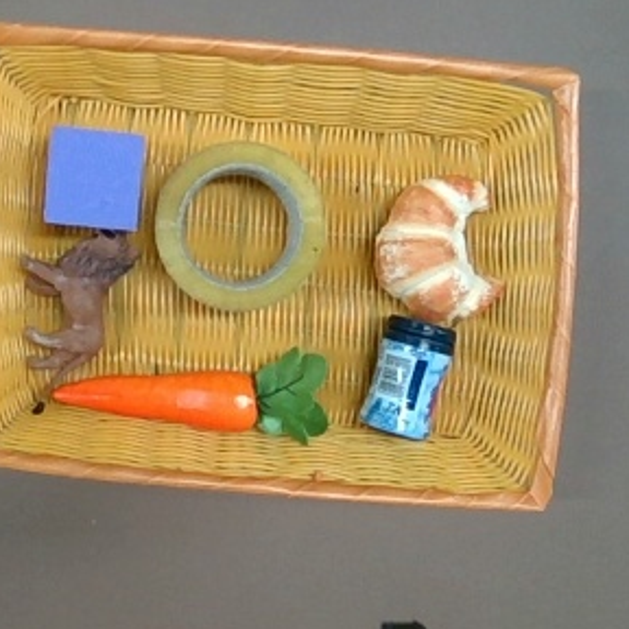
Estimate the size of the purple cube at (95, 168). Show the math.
True span ≈ 6.1 cm
Edges: (89, 227), (99, 130)
Span in the image = √((99 − 89)² + (227 − 130)²) = 98 px
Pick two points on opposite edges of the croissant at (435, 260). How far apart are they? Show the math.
True span ≈ 9.8 cm
Edges: (424, 180), (445, 325)
Span in the image = √((445 − 424)² + (325 − 180)²) = 147 px
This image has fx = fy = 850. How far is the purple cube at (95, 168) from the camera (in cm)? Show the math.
Depth = focal length × true span ÷ span in the image = 850 × 6.1 ÷ 98 = 52.9 cm
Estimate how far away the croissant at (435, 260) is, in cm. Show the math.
Depth = focal length × true span ÷ span in the image = 850 × 9.8 ÷ 147 = 56.7 cm
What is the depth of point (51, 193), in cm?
53.3
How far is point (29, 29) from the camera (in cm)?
52.2
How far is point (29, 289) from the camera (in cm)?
59.0
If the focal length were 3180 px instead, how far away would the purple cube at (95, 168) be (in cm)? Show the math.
Depth = focal length × true span ÷ span in the image = 3180 × 6.1 ÷ 98 = 197.9 cm
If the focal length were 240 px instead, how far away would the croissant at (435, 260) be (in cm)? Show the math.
Depth = focal length × true span ÷ span in the image = 240 × 9.8 ÷ 147 = 16.0 cm
